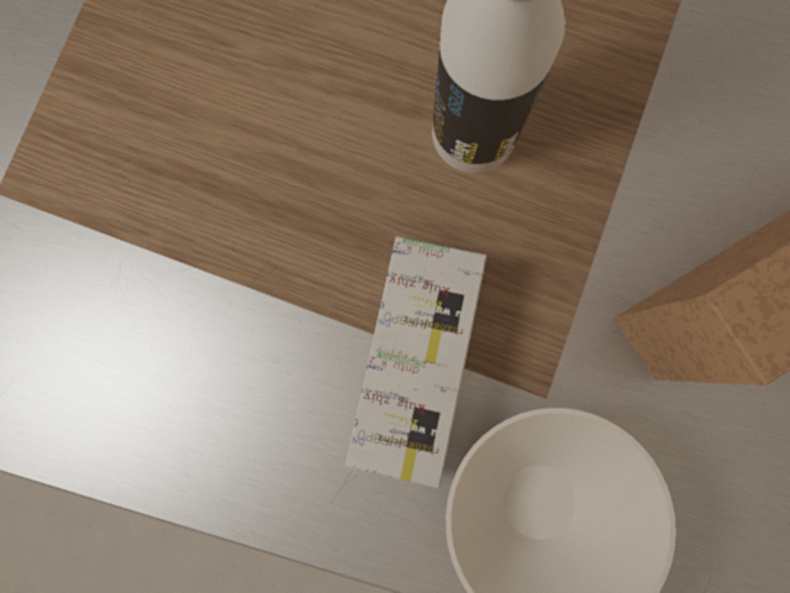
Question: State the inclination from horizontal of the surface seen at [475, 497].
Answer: about 55 deg

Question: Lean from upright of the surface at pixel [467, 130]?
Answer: about 0 deg

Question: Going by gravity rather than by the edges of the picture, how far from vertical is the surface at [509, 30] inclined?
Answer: about 22 deg

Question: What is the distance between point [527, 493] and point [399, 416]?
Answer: about 9.4 cm

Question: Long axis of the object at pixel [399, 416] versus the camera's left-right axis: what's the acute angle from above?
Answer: about 78 deg

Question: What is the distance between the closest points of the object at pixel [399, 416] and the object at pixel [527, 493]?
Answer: about 0.9 cm

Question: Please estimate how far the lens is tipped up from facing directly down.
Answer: about 7 deg

